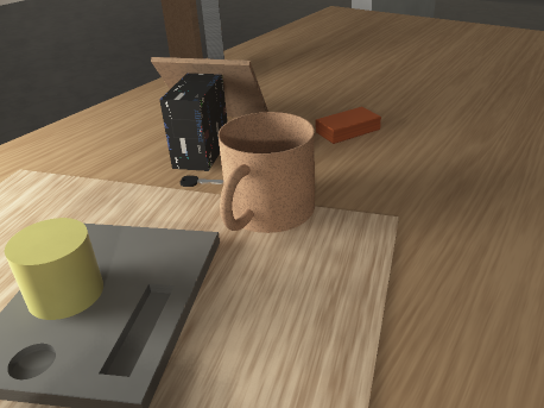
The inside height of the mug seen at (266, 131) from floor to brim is 0.079 meters.
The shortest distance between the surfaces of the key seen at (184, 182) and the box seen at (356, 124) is 0.148 meters.
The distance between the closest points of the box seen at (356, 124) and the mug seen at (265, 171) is 0.109 meters.
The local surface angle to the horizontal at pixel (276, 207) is 90 degrees.
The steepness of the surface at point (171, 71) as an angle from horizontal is 52 degrees.
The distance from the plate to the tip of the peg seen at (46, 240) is 0.051 meters.
